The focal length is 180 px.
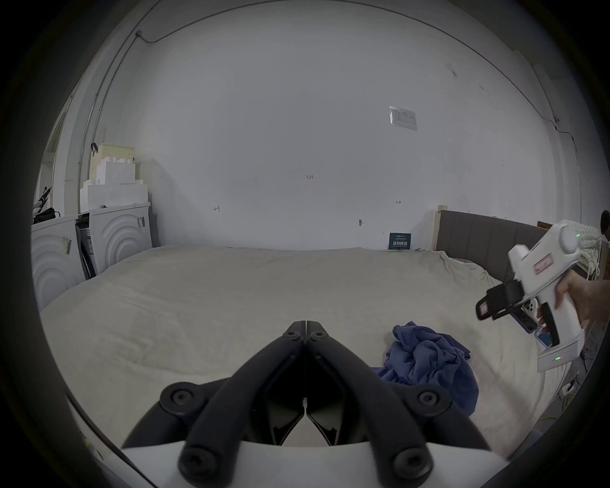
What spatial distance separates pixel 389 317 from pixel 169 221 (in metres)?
1.569

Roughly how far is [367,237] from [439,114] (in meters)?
1.214

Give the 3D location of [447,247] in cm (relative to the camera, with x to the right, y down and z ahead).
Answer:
(90.6, 2.2, 92.0)

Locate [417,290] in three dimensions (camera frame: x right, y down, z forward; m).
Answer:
(0.404, 0.167, 0.558)

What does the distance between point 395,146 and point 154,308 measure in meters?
1.507

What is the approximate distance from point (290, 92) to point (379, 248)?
1257 millimetres

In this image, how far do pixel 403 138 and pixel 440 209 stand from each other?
56.7 centimetres

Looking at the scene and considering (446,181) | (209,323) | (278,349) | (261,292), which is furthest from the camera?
(446,181)

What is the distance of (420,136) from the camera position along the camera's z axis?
3.208 ft

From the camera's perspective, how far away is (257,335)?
1.208 ft

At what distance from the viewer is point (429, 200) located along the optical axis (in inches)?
42.76

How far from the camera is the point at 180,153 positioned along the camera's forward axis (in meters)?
1.049

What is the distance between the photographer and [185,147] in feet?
3.410

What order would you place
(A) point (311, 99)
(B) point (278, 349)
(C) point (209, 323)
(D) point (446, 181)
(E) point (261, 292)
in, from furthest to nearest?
(D) point (446, 181) > (A) point (311, 99) > (E) point (261, 292) > (C) point (209, 323) > (B) point (278, 349)

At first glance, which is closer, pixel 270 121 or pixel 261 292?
pixel 261 292

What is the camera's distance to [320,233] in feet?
3.829

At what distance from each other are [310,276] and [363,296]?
23.7cm

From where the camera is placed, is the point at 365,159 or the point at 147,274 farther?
the point at 365,159

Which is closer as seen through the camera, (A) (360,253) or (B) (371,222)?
(A) (360,253)

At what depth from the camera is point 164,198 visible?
3.711 ft

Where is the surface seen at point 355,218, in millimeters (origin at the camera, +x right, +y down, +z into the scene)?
(326, -171, 1138)

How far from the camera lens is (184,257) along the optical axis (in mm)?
849

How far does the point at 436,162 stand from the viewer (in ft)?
3.331
